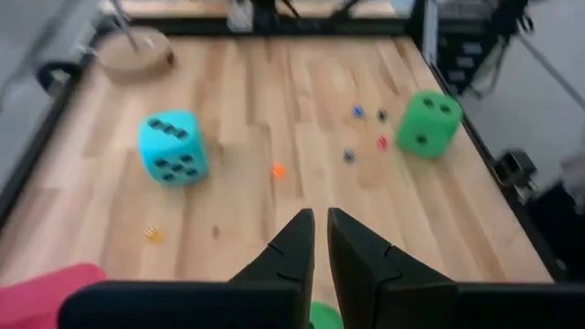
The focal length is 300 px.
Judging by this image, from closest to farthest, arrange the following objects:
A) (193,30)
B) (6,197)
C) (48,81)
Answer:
(6,197)
(48,81)
(193,30)

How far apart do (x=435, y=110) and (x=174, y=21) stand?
605mm

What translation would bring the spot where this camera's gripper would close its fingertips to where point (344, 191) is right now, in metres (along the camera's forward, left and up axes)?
(0.348, -0.066, -0.018)

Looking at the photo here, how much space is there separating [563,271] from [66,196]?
2.310ft

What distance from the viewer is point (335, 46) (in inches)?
27.23

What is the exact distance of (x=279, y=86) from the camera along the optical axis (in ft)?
1.957

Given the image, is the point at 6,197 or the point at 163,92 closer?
the point at 6,197

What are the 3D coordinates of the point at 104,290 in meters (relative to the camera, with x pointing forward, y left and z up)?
(0.035, 0.023, -0.015)

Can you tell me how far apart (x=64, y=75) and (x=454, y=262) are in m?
0.732

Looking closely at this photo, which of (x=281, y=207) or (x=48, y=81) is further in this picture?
(x=48, y=81)

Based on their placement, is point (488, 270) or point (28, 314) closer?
point (28, 314)

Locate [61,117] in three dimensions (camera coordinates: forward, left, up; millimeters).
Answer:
(513, 408, 87)

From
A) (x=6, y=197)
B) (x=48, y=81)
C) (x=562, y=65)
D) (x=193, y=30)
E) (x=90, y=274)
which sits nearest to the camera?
(x=90, y=274)

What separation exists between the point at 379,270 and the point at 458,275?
40.0 centimetres

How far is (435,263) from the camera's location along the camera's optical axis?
39.6cm

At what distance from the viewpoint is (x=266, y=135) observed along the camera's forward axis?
1.692ft

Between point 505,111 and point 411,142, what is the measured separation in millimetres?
1798

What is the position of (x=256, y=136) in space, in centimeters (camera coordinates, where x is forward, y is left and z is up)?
(51.3, 6.7, 5.3)

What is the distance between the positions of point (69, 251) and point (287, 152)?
1.093ft

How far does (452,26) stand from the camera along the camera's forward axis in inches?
28.29

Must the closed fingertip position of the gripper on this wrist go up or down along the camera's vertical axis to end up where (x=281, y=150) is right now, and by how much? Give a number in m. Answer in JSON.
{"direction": "up", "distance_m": 0.047}

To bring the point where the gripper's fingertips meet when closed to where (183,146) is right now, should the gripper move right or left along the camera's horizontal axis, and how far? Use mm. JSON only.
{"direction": "left", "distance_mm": 159}

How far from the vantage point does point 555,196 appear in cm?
45.7

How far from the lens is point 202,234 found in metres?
0.404

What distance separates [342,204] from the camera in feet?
1.456

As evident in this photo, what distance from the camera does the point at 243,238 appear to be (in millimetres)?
404

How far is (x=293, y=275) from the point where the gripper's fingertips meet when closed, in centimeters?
5.0
